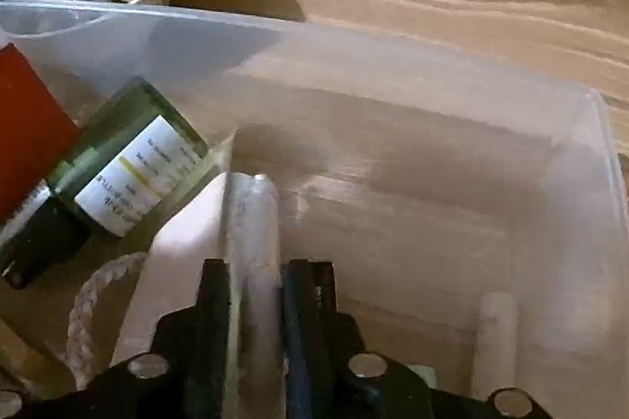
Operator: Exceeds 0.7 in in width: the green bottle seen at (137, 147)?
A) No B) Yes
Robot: B
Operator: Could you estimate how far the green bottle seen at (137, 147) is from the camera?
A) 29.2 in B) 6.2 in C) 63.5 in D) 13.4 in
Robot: B
